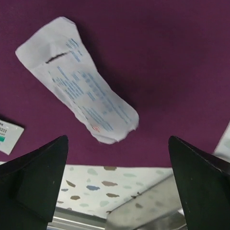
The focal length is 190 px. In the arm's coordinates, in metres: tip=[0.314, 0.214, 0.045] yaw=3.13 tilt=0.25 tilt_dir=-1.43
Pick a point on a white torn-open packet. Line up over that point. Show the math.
White torn-open packet: pixel (80, 81)
Spot straight below the gripper: (119, 122)
Error right in the picture ~ -0.029 m
Error up in the picture ~ 0.040 m
Picture right, in the arm's axes = (cos(yaw), sin(yaw)) = (cos(3.13), sin(3.13)) = (-1.000, 0.012)
Picture up, in the arm's axes = (-sin(yaw), cos(yaw)) = (-0.012, -1.000)
Move = error right * picture right + error up * picture up = -0.029 * (-1.000, 0.012) + 0.040 * (-0.012, -1.000) = (0.029, -0.040) m
Target = tip + move = (0.314, 0.214) + (0.029, -0.040) = (0.343, 0.174) m
Length of the move = sqrt(0.029**2 + (-0.040)**2) = 0.049 m
Lined up already (within 0.02 m)? 0.049 >= 0.02, so no
